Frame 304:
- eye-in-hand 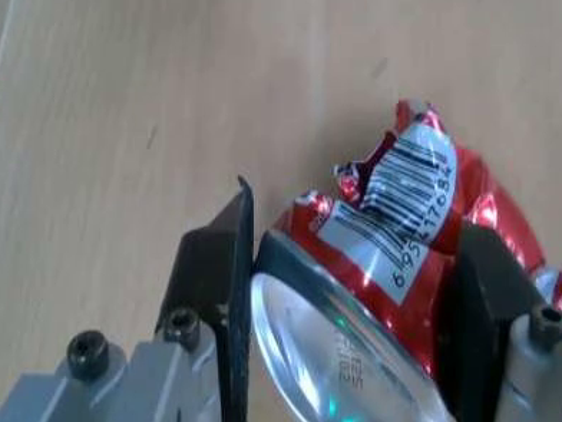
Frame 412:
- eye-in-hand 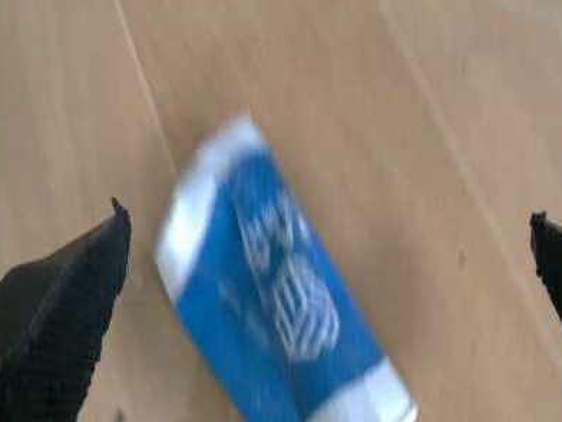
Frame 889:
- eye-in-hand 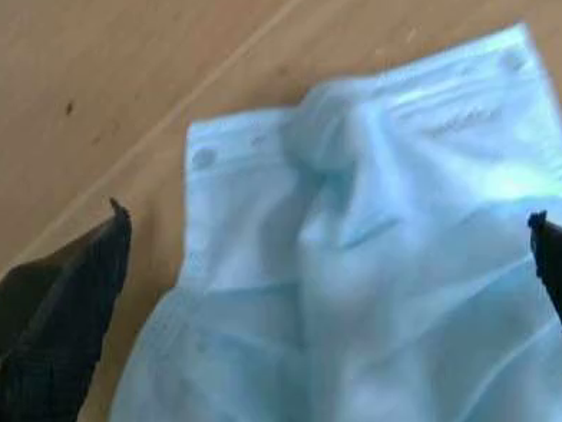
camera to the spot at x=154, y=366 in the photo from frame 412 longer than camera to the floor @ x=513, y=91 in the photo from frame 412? no
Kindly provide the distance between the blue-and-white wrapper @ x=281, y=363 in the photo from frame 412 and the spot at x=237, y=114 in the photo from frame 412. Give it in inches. 4.4 in
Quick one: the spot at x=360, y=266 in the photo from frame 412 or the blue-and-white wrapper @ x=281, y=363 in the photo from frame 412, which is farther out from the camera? the spot at x=360, y=266 in the photo from frame 412
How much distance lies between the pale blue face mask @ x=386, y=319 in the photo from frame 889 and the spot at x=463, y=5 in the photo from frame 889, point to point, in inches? 3.5 in
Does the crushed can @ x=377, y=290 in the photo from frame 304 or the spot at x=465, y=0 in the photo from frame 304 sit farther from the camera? the spot at x=465, y=0 in the photo from frame 304
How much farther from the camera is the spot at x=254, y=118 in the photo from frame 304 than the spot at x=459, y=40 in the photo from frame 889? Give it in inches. 1.7 in
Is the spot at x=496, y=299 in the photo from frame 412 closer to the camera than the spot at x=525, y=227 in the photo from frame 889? no
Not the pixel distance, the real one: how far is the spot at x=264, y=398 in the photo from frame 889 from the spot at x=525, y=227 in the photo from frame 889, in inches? 3.2 in
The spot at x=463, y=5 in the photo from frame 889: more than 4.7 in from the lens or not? yes
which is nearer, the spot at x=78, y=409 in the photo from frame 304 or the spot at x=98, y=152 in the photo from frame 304 the spot at x=78, y=409 in the photo from frame 304
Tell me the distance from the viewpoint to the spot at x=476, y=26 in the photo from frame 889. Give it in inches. 6.1 in
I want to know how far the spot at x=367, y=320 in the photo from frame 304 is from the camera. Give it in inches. 4.5 in
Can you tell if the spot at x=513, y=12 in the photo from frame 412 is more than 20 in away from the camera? no
